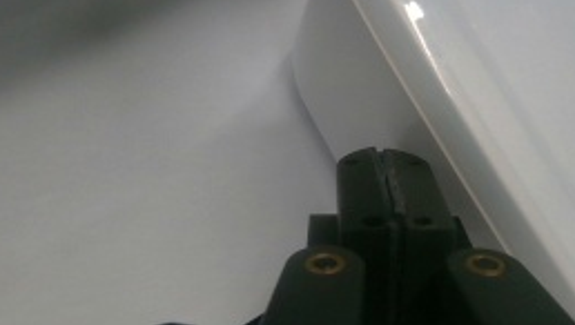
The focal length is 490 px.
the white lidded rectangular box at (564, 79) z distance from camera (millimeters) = 96
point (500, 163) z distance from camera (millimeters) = 86
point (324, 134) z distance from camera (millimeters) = 144
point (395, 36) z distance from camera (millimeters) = 93
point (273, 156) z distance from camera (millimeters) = 140
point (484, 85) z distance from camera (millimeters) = 91
